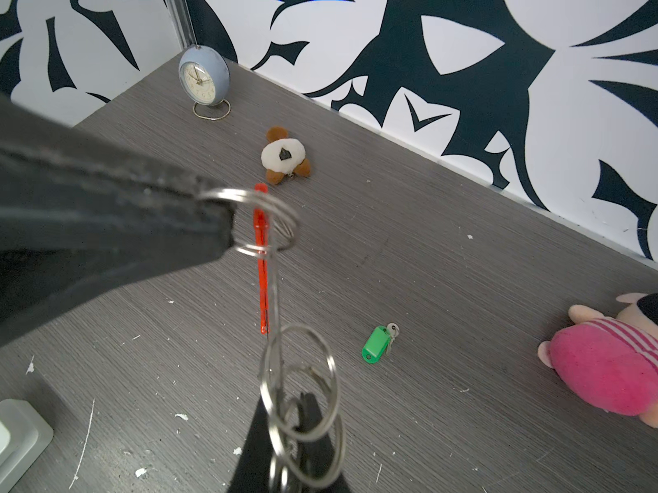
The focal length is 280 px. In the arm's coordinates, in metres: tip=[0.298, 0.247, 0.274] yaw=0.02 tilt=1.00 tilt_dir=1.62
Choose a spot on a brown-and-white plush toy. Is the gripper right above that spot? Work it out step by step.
Brown-and-white plush toy: pixel (283, 156)
Going straight down, the gripper lands at: (297, 418)
Offset right in the picture ~ -0.018 m
Offset up in the picture ~ 0.353 m
Picture right, in the arm's axes = (cos(yaw), sin(yaw)) = (cos(0.02), sin(0.02)) = (1.000, 0.020)
Picture up, in the arm's axes = (-sin(yaw), cos(yaw)) = (-0.020, 1.000)
Move = offset right * picture right + offset up * picture up = -0.018 * (1.000, 0.020) + 0.353 * (-0.020, 1.000) = (-0.025, 0.353) m
New position = tip + move = (0.298, 0.247) + (-0.025, 0.353) = (0.273, 0.600) m
Distance to move = sqrt((-0.025)**2 + 0.353**2) = 0.354 m
Lined up (within 0.02 m)? 0.354 >= 0.02, so no
